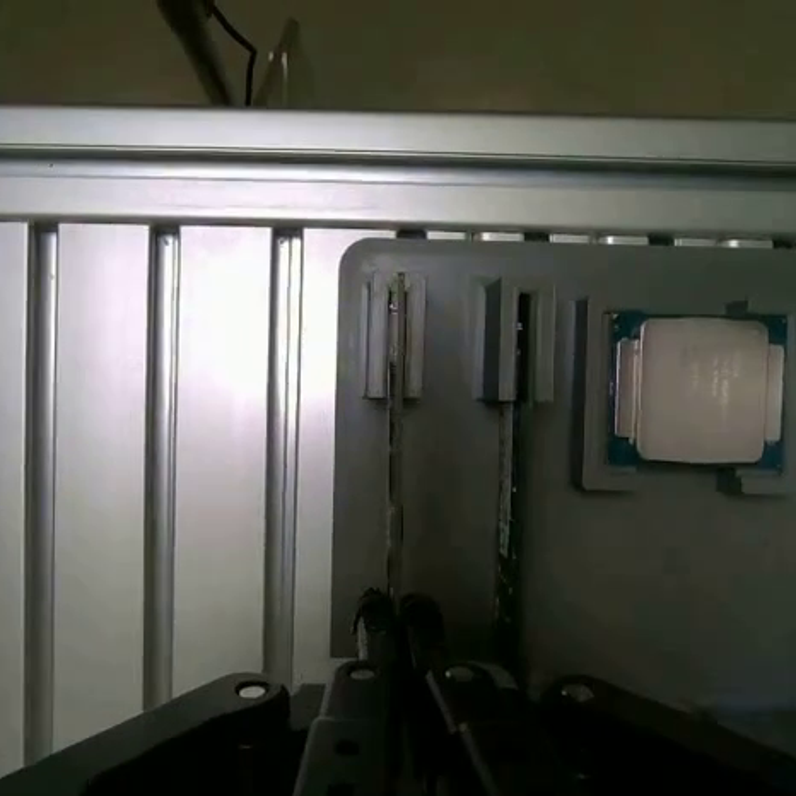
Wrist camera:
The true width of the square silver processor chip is 50 mm.
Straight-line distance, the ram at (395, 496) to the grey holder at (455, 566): 29 mm.
